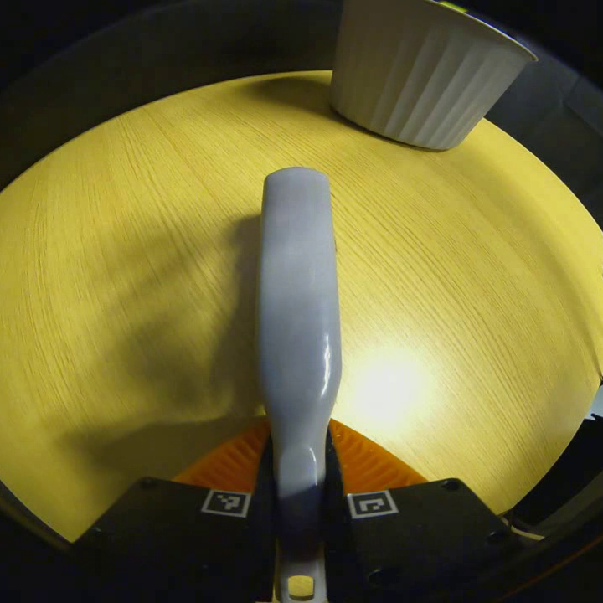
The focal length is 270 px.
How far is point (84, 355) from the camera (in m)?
0.151
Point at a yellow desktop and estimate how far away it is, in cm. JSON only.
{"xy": [101, 250], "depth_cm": 17.6}
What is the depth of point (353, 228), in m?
0.208
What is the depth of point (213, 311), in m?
0.174
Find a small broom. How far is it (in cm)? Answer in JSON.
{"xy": [298, 318], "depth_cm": 11.1}
